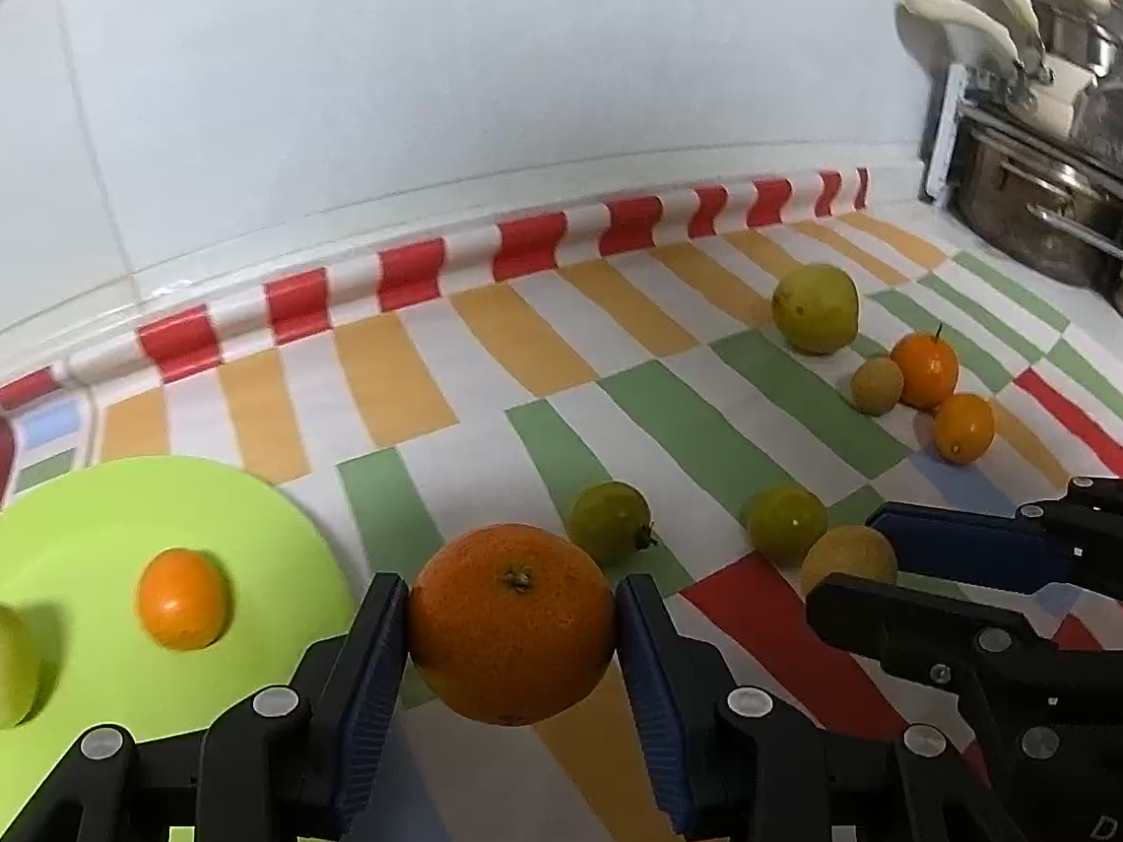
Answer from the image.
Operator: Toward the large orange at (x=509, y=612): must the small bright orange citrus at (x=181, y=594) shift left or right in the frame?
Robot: right
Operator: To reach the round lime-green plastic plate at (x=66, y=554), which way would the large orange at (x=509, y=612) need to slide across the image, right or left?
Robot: left
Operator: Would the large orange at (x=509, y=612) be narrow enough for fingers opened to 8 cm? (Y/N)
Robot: Y.
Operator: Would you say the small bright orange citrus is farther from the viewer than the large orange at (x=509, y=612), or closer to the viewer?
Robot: farther
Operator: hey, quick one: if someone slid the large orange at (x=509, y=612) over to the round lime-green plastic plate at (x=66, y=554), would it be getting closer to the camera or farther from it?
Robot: farther
